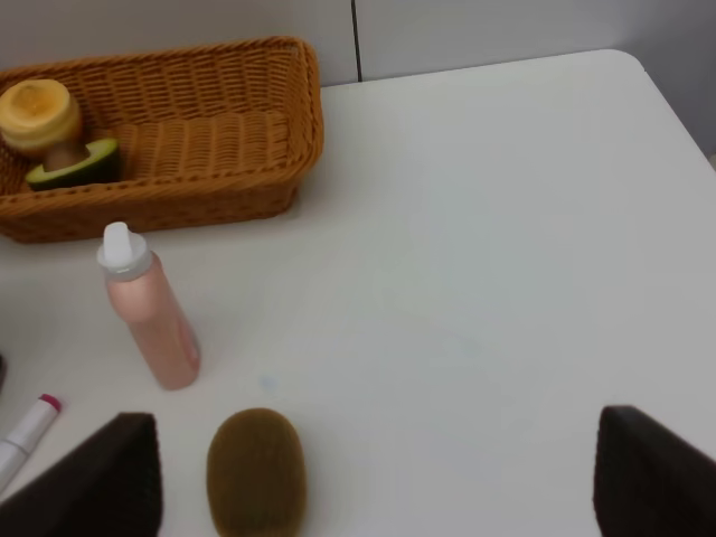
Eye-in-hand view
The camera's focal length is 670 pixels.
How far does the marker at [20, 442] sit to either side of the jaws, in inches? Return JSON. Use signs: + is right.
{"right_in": -8.2}
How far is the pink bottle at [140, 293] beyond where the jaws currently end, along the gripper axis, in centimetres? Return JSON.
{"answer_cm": 24.3}
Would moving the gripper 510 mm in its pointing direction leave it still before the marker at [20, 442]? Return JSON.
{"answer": false}
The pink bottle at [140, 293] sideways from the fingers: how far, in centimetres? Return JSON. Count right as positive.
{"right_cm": -12.3}
